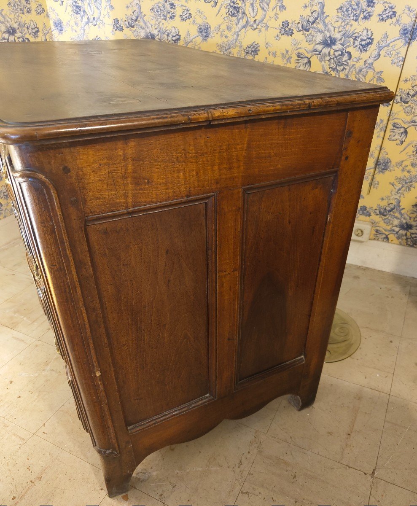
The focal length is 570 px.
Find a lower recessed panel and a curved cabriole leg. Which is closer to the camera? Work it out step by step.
Lower recessed panel: at (157, 303), depth: about 113.9 cm
Curved cabriole leg: at (116, 475), depth: about 129.5 cm
Comparison: 113.9 < 129.5
Closer: lower recessed panel
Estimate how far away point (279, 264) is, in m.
1.227
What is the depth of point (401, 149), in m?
1.934
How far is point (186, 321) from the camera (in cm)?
119.4
